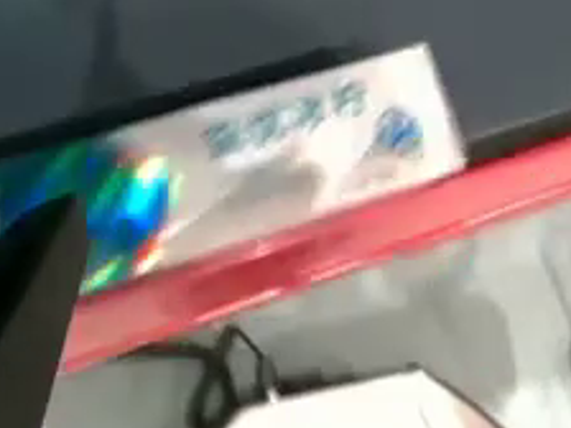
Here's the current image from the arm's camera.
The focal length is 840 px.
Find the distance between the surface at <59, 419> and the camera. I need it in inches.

about 45.8 inches

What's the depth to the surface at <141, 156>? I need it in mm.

about 223 millimetres

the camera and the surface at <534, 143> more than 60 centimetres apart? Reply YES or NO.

NO

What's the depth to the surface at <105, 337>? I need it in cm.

about 28.1 centimetres

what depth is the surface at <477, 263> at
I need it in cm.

about 135.0 centimetres

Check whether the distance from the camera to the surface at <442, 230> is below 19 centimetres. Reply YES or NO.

NO

